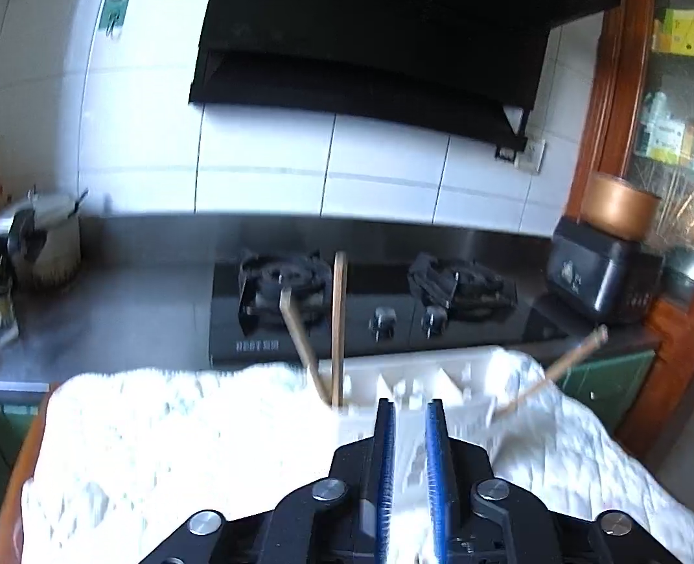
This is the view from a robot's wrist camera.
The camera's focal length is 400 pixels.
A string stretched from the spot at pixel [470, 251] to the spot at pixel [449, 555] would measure 1178mm.
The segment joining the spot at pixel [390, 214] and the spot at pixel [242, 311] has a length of 540mm.
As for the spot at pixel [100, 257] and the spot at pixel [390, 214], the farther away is the spot at pixel [390, 214].
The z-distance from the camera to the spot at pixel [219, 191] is 948mm.
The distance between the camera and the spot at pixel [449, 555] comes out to 61mm.
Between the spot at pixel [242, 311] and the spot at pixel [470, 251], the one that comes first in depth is the spot at pixel [242, 311].
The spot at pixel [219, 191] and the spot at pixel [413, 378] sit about 775mm from each other.
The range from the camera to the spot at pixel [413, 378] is 352mm.
